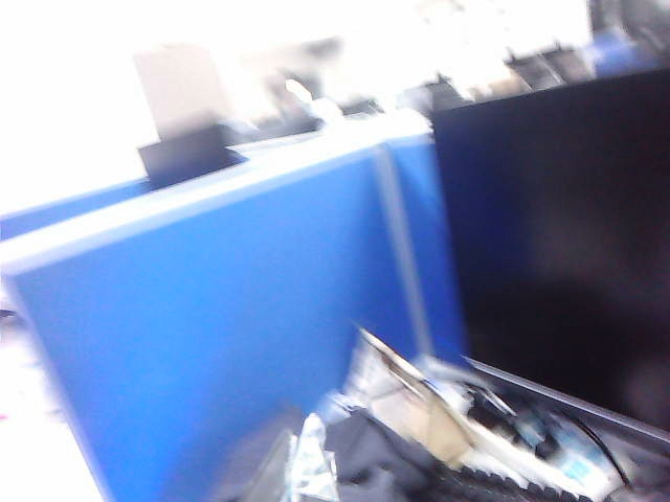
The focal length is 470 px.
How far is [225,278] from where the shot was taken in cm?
67.8

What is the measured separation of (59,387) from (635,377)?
0.630 m

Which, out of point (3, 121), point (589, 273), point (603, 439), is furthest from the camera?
point (3, 121)

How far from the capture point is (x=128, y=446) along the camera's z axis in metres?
0.611

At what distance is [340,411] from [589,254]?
1.621 ft

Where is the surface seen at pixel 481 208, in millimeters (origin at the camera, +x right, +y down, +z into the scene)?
(166, -49, 565)

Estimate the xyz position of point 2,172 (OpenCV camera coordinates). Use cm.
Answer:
(-191.3, -43.9, 269.7)

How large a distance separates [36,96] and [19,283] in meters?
2.783

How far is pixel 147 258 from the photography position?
60.6 cm

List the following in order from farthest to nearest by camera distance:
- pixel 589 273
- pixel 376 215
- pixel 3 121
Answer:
pixel 3 121
pixel 376 215
pixel 589 273

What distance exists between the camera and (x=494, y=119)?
0.504 metres

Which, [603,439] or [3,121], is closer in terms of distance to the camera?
[603,439]

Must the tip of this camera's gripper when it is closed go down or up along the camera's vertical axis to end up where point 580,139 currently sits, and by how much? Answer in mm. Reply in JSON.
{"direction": "up", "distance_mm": 138}

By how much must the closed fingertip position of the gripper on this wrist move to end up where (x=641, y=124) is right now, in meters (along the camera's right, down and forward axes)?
(0.256, -0.140, 0.298)

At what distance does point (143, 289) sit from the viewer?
60.7 cm

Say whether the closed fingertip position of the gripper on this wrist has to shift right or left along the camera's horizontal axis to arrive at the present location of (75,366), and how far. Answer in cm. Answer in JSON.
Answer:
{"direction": "left", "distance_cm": 30.4}

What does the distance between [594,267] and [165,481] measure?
23.52 inches

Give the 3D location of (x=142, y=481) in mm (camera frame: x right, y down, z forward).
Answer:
(-260, 305, 628)

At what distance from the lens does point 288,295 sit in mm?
750

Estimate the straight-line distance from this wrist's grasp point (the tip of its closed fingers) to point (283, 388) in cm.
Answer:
69.5

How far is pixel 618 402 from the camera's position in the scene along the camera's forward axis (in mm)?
513

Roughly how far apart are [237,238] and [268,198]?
0.079m

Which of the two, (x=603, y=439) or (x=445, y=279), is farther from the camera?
(x=445, y=279)

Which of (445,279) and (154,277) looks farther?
(445,279)

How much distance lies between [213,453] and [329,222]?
0.390m

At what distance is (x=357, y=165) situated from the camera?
0.814 metres

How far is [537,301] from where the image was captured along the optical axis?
0.548 m
